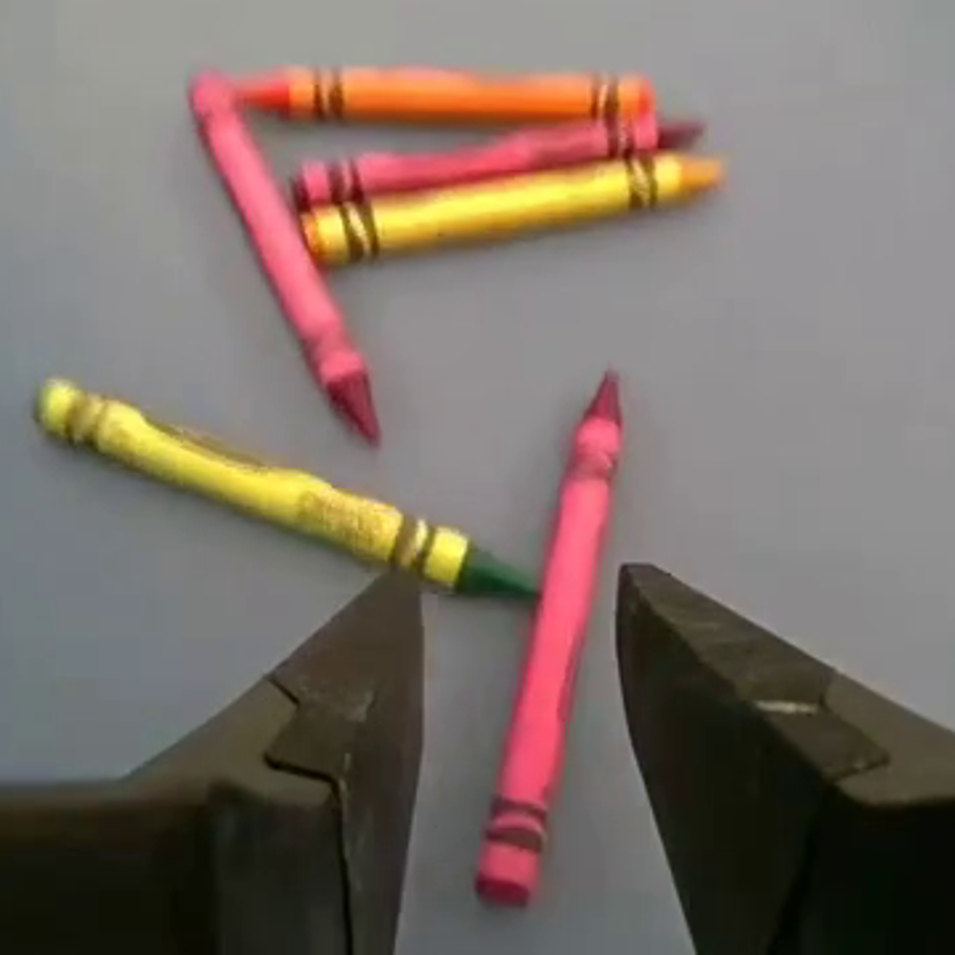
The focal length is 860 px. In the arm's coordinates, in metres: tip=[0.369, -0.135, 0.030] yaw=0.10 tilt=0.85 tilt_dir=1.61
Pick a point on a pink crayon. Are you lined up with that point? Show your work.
Pink crayon: at (550, 640)
Spot straight below the gripper: (486, 689)
Gap right in the picture ≈ 0.010 m
Gap up in the picture ≈ 0.007 m
Picture right, in the arm's axes = (cos(yaw), sin(yaw)) = (cos(0.10), sin(0.10)) = (0.995, 0.100)
Picture up, in the arm's axes = (-sin(yaw), cos(yaw)) = (-0.100, 0.995)
Move = gap right * picture right + gap up * picture up = 0.010 * (0.995, 0.100) + 0.007 * (-0.100, 0.995) = (0.009, 0.008) m
Target = tip + move = (0.369, -0.135) + (0.009, 0.008) = (0.378, -0.127) m
Length of the move = sqrt(0.009^2 + 0.008^2) = 0.012 m
Lined up (within 0.02 m)? 0.012 < 0.02, so yes
